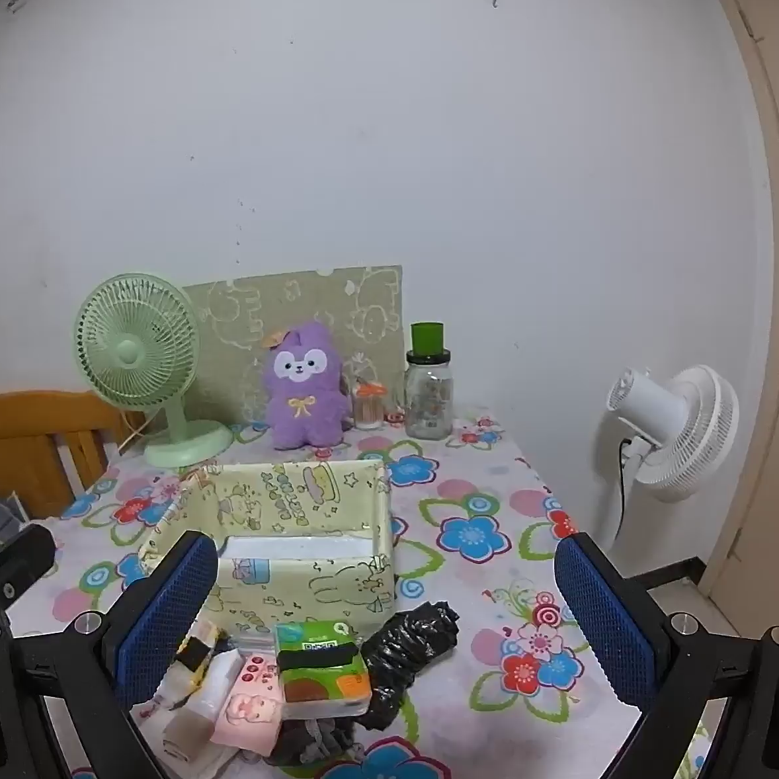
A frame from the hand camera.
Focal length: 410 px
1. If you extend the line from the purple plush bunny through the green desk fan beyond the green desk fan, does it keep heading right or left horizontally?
left
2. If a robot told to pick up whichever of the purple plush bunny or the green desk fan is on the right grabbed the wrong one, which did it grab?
the green desk fan
